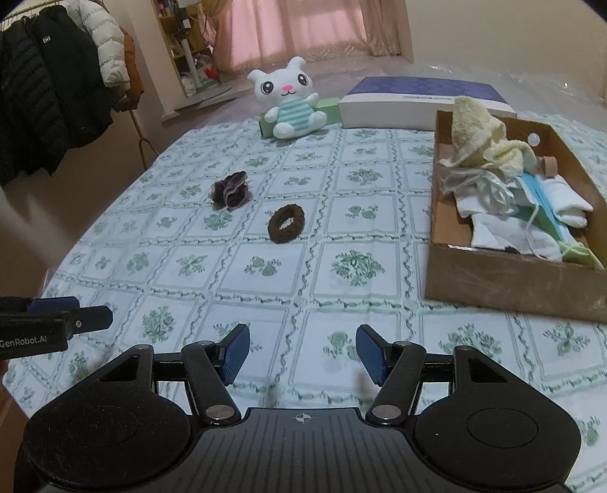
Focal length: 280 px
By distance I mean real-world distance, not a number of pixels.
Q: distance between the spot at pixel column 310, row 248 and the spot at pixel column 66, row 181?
55.0 inches

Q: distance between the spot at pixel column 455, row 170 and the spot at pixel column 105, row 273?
19.8 inches

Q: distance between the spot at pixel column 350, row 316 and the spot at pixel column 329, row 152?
12.9 inches

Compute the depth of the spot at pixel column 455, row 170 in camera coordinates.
11.2 inches

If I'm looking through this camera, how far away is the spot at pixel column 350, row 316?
9.3 inches

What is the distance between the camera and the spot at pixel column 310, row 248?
12.0 inches

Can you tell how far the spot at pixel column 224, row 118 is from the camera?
31.0 inches

